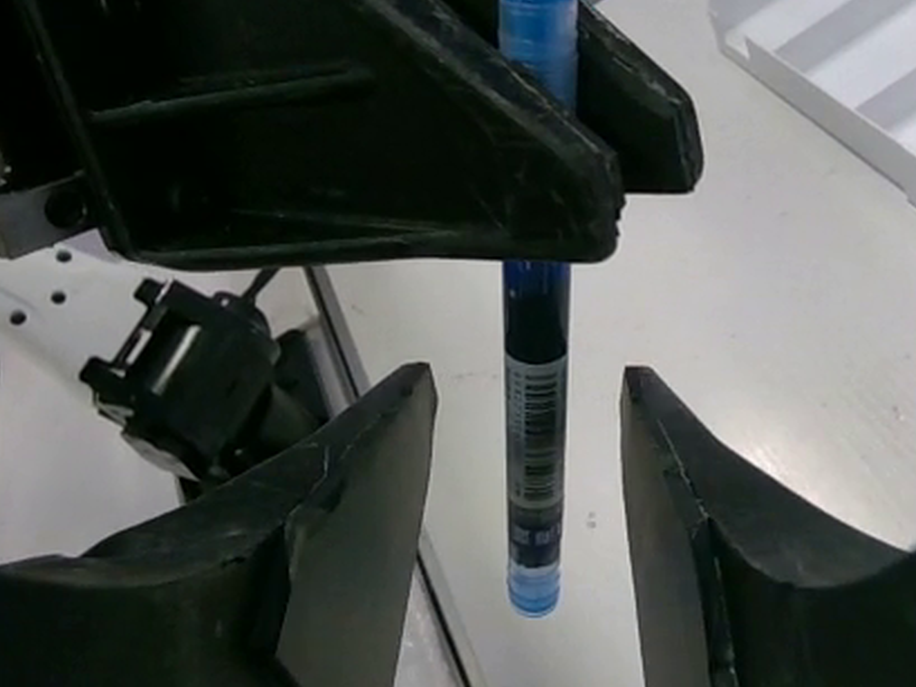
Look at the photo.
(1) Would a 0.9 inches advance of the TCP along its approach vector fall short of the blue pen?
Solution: No.
